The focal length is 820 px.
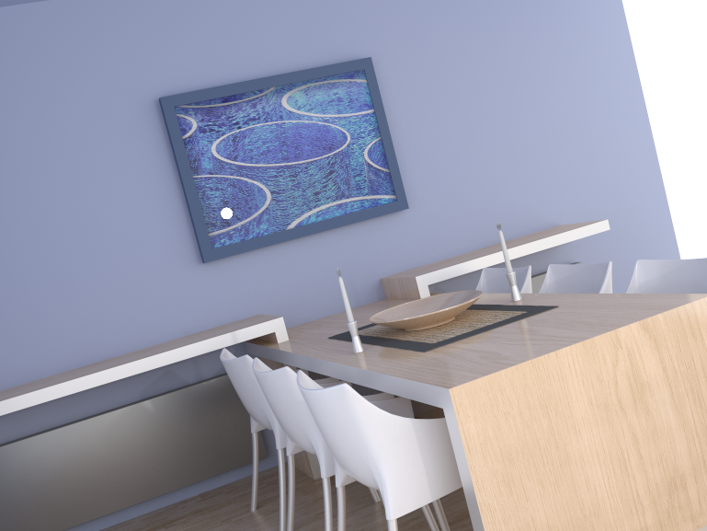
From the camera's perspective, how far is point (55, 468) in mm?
4010

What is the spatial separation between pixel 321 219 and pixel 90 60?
4.87 feet

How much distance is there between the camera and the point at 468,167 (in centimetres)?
503

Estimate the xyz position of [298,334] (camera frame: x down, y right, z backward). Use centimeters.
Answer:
(36, -29, -421)

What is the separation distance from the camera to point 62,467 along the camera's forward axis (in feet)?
13.2

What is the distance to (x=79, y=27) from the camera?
4195mm

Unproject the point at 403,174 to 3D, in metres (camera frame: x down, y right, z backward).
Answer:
(-0.54, 0.29, -4.86)

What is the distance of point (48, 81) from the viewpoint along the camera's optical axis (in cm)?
413

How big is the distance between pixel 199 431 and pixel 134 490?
0.44 meters

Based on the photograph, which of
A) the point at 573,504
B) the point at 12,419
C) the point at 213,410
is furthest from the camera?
the point at 213,410

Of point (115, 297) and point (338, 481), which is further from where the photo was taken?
point (115, 297)

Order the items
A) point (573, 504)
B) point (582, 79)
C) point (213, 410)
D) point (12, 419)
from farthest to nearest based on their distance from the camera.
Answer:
point (582, 79)
point (213, 410)
point (12, 419)
point (573, 504)

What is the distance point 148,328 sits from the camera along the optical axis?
4.28 m

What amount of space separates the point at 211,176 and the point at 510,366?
245cm

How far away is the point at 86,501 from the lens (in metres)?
4.06

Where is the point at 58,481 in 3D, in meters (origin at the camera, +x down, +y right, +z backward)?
(1.08, -1.47, -4.01)

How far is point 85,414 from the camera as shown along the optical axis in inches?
163

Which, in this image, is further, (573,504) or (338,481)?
(338,481)

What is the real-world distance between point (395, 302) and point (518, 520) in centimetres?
221

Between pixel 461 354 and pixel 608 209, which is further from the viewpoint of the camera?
pixel 608 209

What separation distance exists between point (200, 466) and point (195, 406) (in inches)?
12.5

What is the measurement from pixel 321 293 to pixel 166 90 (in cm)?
140

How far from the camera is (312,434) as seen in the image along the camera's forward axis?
2.95m
